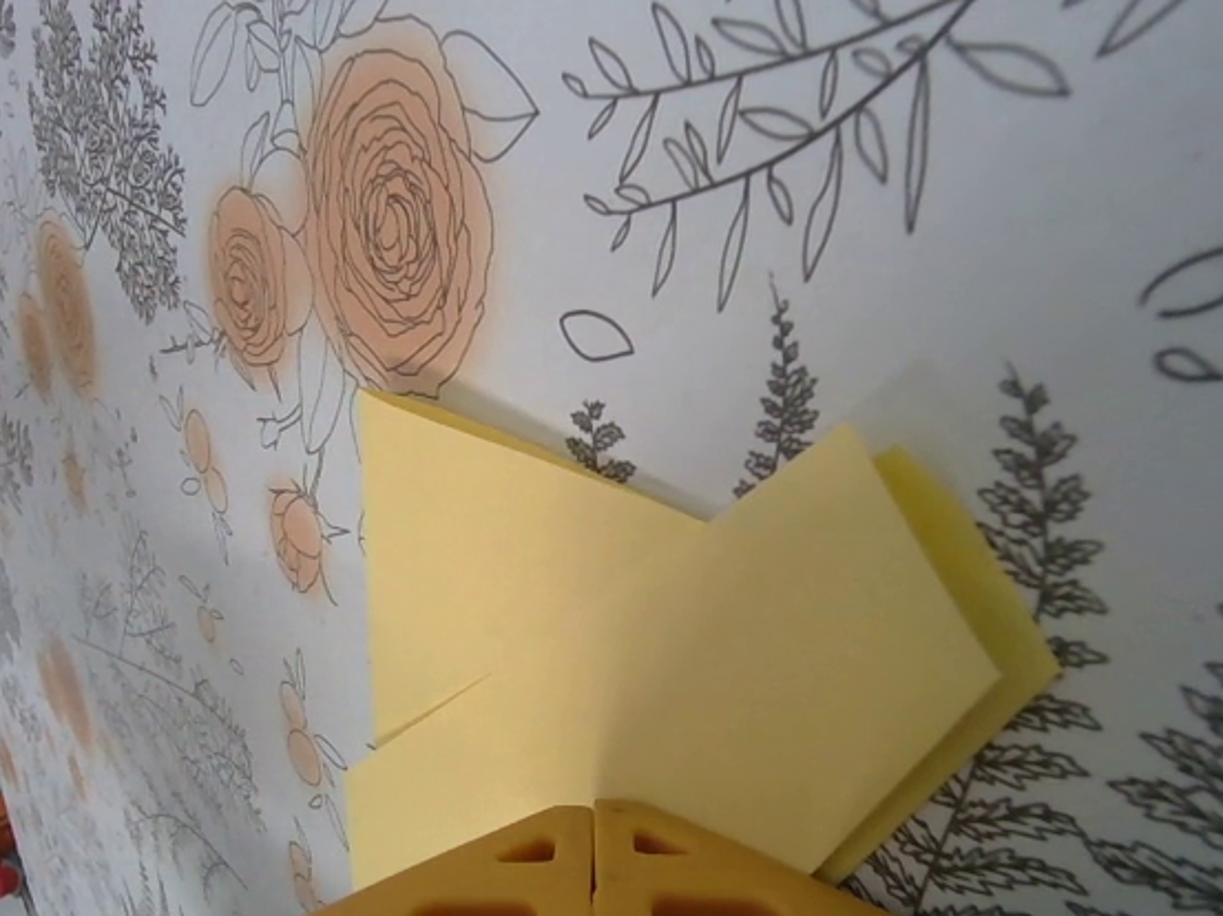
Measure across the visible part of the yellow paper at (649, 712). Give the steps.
True size ~ 2.9 cm
Edges: (567, 610), (757, 848)
Size in pixels = sqrt((757 - 567)**2 + (848 - 610)**2) = 305 px
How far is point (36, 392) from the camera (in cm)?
24.9
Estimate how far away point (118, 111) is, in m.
0.15
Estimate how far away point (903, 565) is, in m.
0.06
